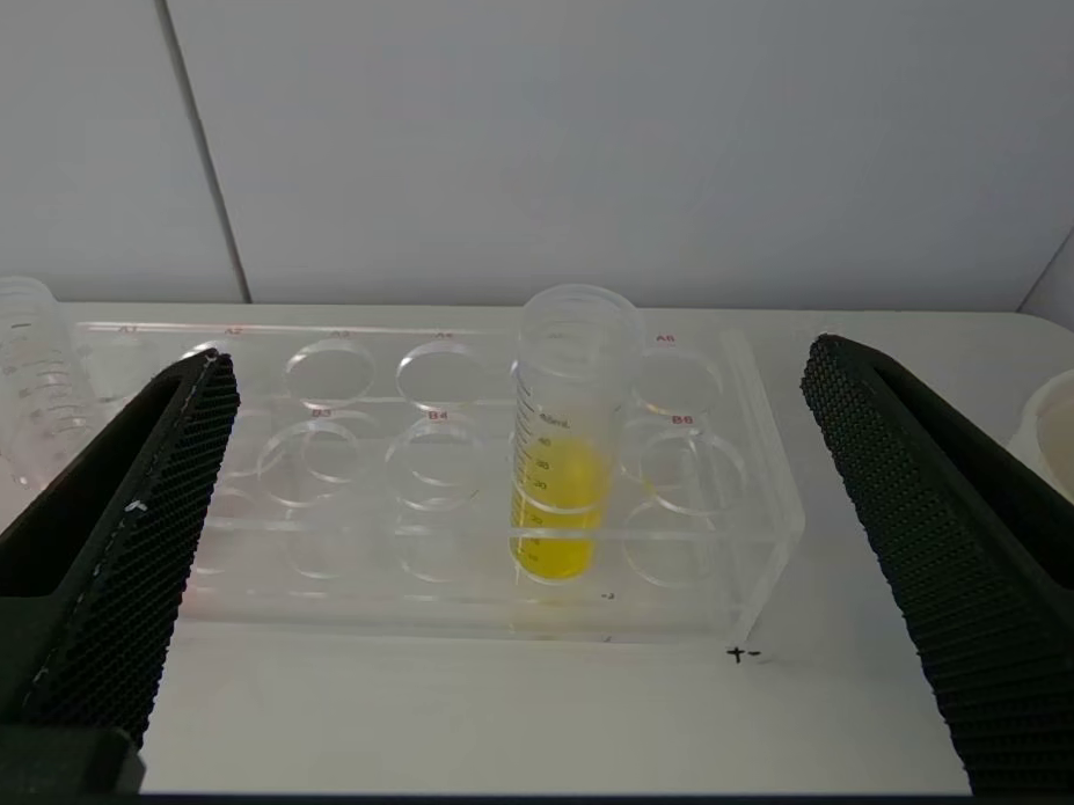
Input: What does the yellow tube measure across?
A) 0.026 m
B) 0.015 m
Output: A)
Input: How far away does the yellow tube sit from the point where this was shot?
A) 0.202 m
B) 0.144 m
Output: A)
